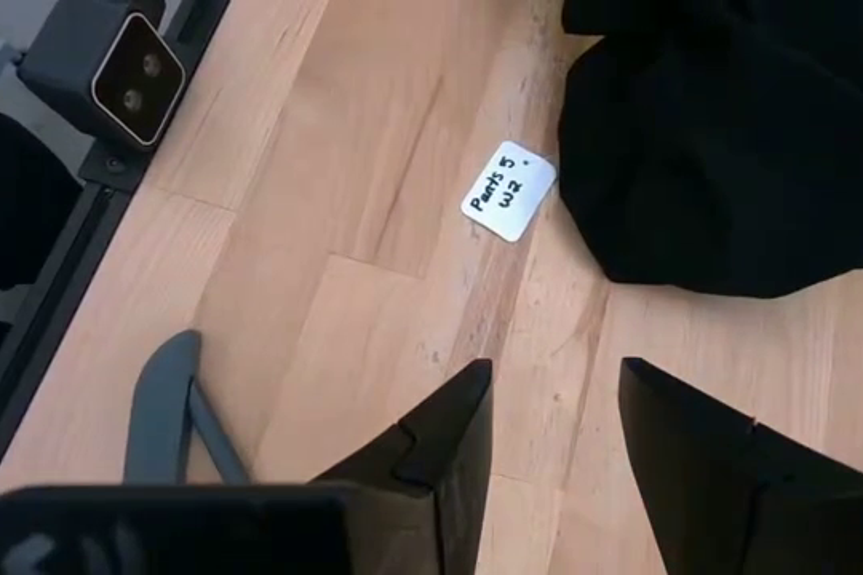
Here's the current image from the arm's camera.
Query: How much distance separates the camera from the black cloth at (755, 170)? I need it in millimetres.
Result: 222 millimetres
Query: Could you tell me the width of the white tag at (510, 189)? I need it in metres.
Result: 0.034 metres
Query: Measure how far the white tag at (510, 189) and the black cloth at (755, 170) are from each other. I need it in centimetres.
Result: 11.7 centimetres
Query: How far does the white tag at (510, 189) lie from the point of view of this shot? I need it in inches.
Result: 10.8 inches
